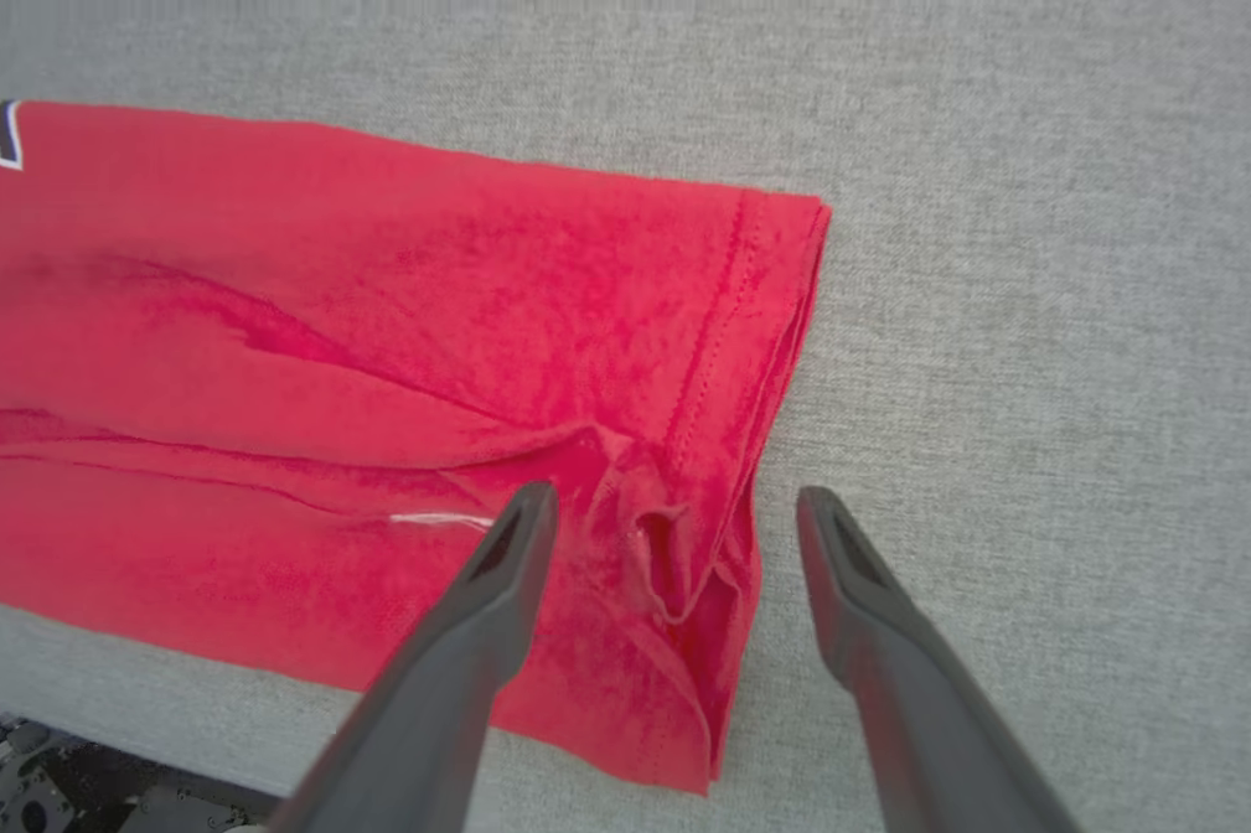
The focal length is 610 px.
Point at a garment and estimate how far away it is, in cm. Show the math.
Location: (242, 342)
Edges: (270, 668), (349, 131)
Apparent size = sqrt((349 - 270)**2 + (668 - 131)**2) = 543 px
True size ~ 14.1 cm
Distance from the camera = focal length * true size / apparent size = 610 * 14.1 / 543 = 15.8 cm
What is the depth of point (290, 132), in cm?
15.3
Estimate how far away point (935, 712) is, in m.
0.066
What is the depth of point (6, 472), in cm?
16.9
